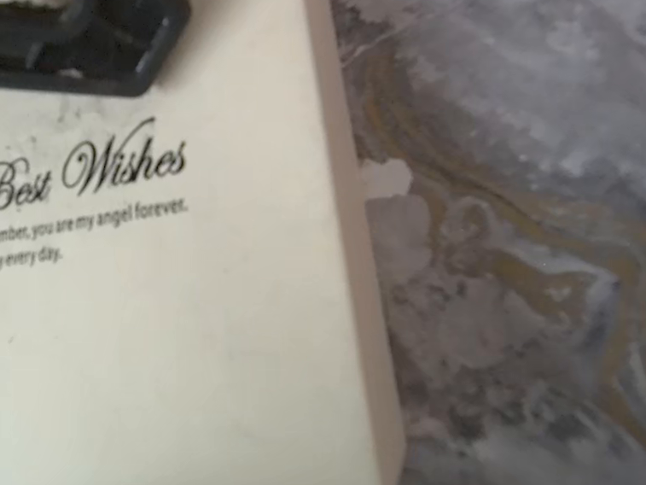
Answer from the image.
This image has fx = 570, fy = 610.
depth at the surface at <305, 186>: 7.6 cm
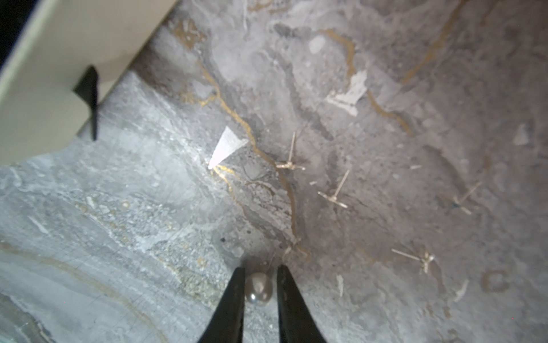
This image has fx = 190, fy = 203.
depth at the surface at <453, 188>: 7.6 cm
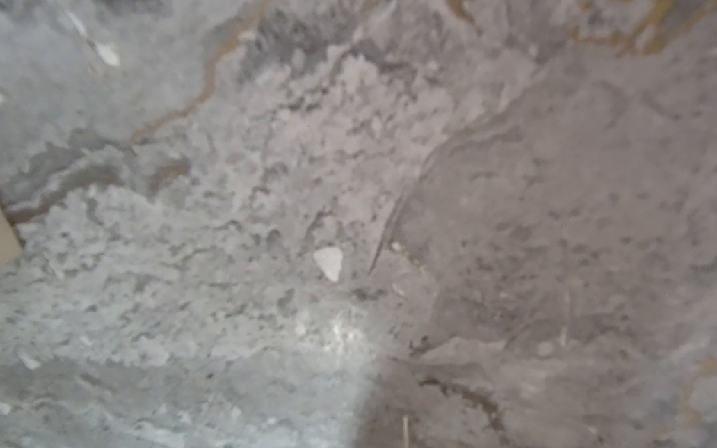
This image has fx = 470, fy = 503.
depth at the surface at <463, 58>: 6.8 cm
